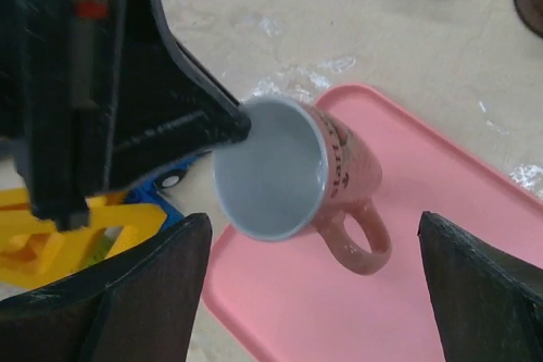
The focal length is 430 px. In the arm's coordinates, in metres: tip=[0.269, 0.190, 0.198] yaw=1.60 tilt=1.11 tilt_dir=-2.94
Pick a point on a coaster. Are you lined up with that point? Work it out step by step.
Coaster: at (541, 7)
Going straight down, the gripper lands at: (351, 231)
Gap right in the image ~ 0.112 m
Gap up in the image ~ 0.163 m
Image right, in the arm's axes = (cos(yaw), sin(yaw)) = (cos(1.60), sin(1.60)) = (-0.029, 1.000)
Image up, in the arm's axes = (-sin(yaw), cos(yaw)) = (-1.000, -0.029)
Move = gap right * image right + gap up * image up = 0.112 * (-0.029, 1.000) + 0.163 * (-1.000, -0.029) = (-0.166, 0.107) m
Goal = tip + move = (0.269, 0.190) + (-0.166, 0.107) = (0.103, 0.297) m
Length of the move = sqrt((-0.166)**2 + 0.107**2) = 0.197 m
Lined up (within 0.02 m)? 0.197 >= 0.02, so no
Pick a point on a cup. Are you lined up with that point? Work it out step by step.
Cup: at (302, 172)
Going straight down, the gripper lands at: (351, 231)
Gap right in the image ~ -0.030 m
Gap up in the image ~ 0.032 m
Image right, in the arm's axes = (cos(yaw), sin(yaw)) = (cos(1.60), sin(1.60)) = (-0.029, 1.000)
Image up, in the arm's axes = (-sin(yaw), cos(yaw)) = (-1.000, -0.029)
Move = gap right * image right + gap up * image up = -0.030 * (-0.029, 1.000) + 0.032 * (-1.000, -0.029) = (-0.031, -0.031) m
Goal = tip + move = (0.269, 0.190) + (-0.031, -0.031) = (0.238, 0.159) m
Length of the move = sqrt((-0.031)**2 + (-0.031)**2) = 0.044 m
Lined up (within 0.02 m)? 0.044 >= 0.02, so no
